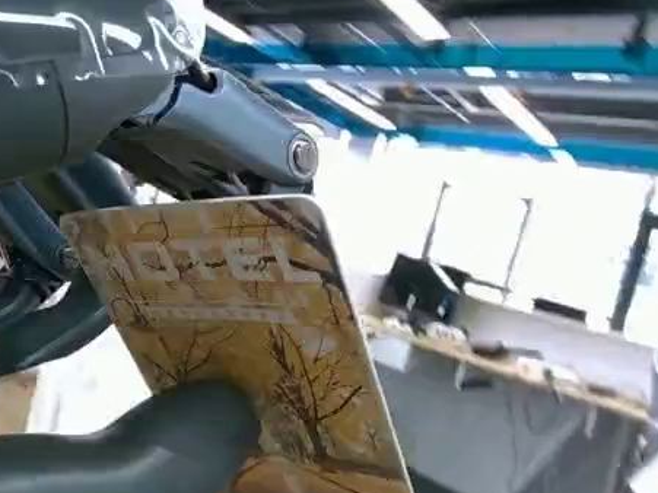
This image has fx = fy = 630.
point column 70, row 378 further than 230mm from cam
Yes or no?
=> Yes
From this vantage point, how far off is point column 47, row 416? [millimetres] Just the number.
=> 475
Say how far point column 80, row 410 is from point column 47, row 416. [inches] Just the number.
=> 1.1
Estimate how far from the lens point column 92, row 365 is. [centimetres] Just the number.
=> 48.9
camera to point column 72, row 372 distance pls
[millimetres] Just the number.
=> 483
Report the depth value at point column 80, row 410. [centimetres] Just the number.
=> 47.5
